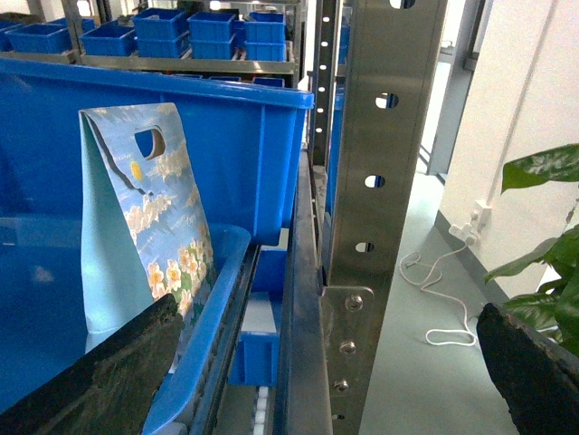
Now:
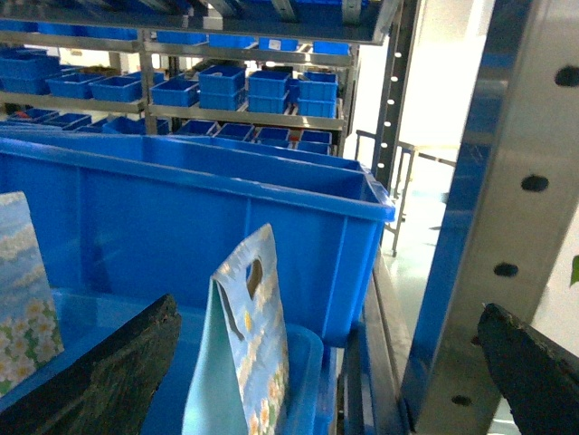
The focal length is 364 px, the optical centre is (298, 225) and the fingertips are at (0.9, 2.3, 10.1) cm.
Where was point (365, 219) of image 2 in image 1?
[283, 107]
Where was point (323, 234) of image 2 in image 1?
[243, 127]
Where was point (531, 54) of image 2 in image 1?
out of view
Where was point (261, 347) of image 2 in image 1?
[166, 214]
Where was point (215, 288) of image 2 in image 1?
[85, 122]
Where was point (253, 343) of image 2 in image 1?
[153, 203]
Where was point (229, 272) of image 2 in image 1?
[105, 114]
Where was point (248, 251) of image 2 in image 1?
[140, 115]
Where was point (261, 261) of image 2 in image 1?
[161, 132]
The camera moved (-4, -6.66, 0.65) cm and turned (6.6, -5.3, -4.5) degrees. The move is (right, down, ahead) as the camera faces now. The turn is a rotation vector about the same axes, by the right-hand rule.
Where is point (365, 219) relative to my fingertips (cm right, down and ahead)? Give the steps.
Same point in image 1: (283, 107)
Lens distortion: small
Corrected for the turn = (283, 107) rotated by (-6.6, 5.3, 4.5) degrees = (324, 152)
Shift in y = 152 − 219 = -67 px
Pixels from centre = 152 − 225 = -73 px
Depth = (focal length × move down − pixels from centre × move ahead) ÷ shift = (364 × (-6.66) − (-73) × 0.65) ÷ (-67) = (-2424.24 − (-47.45)) ÷ (-67) = -2376.79 ÷ (-67) = 35.5 cm
Right of the camera = (x − centre x) × depth ÷ focal length = (365 − 298) × 35.5 ÷ 364 = 6.5 cm
Down from the camera = (y − centre y) × depth ÷ focal length = (219 − 225) × 35.5 ÷ 364 = -0.6 cm
Offset = (right, down, depth) − fingertips = (6.5, -0.6, 35.5) − (0.9, 2.3, 10.1) = (5.6, -2.9, 25.4) cm
If I closed now, would that point be between the fingertips? no
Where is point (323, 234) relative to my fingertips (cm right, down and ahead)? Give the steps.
Same point in image 1: (243, 127)
Lens distortion: small
Corrected for the turn = (243, 127) rotated by (-6.6, 5.3, 4.5) degrees = (284, 169)
Shift in y = 169 − 234 = -65 px
Pixels from centre = 169 − 225 = -56 px
Depth = (focal length × move down − pixels from centre × move ahead) ÷ shift = (364 × (-6.66) − (-56) × 0.65) ÷ (-65) = (-2424.24 − (-36.4)) ÷ (-65) = -2387.84 ÷ (-65) = 36.7 cm
Right of the camera = (x − centre x) × depth ÷ focal length = (323 − 298) × 36.7 ÷ 364 = 2.5 cm
Down from the camera = (y − centre y) × depth ÷ focal length = (234 − 225) × 36.7 ÷ 364 = 0.9 cm
Offset = (right, down, depth) − fingertips = (2.5, 0.9, 36.7) − (0.9, 2.3, 10.1) = (1.6, -1.4, 26.6) cm
If I closed now, would that point be between the fingertips? no
